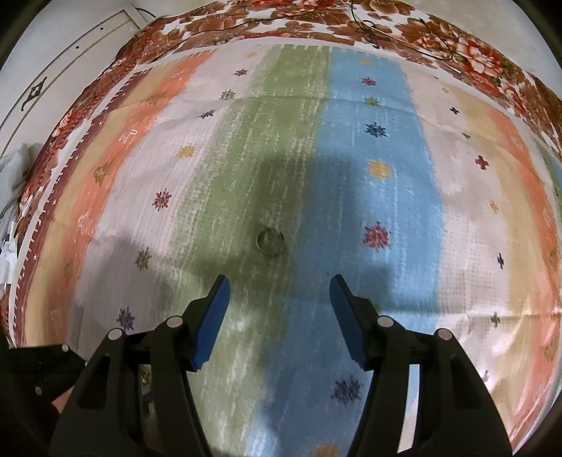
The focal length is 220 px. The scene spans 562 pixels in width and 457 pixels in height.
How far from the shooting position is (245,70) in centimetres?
26.1

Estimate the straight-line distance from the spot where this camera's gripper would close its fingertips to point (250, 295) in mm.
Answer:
30

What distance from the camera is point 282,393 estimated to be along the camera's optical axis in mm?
116

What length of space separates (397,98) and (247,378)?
336 mm

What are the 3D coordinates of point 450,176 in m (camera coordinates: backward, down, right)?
(-0.162, -0.051, 0.168)

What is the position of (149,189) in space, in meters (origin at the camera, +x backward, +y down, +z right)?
(-0.190, -0.039, -0.135)

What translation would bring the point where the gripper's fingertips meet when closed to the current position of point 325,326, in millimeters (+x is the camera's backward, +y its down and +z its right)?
(-3, 30, 29)

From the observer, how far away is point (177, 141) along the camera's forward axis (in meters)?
0.21

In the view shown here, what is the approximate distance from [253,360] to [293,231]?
3.87 inches

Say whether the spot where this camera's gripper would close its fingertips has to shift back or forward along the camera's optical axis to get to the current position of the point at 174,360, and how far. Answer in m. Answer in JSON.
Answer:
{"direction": "back", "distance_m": 0.075}

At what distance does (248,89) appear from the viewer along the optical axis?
9.40 inches

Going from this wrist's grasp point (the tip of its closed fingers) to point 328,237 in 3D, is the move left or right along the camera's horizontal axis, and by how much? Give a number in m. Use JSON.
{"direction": "right", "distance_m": 0.033}

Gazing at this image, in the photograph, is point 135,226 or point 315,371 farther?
point 135,226

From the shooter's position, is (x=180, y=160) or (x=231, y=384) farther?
(x=180, y=160)

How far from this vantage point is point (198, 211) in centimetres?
17.5

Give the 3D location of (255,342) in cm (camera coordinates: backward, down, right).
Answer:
(-13.3, 7.9, -1.8)

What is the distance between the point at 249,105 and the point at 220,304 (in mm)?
218

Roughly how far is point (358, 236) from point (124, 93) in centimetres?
52.6

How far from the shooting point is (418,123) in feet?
0.64

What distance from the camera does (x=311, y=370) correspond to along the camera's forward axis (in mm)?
122

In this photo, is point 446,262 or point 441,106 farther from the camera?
point 441,106

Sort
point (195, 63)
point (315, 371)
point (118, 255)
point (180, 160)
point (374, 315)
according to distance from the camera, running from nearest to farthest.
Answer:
point (374, 315), point (315, 371), point (118, 255), point (180, 160), point (195, 63)

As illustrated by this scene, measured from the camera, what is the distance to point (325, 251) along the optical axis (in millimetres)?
152

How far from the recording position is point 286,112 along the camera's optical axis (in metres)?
0.21

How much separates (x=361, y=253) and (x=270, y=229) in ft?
0.23

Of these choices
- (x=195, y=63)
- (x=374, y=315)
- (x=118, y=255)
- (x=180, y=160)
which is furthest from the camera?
(x=195, y=63)

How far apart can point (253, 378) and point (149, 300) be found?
0.340 feet
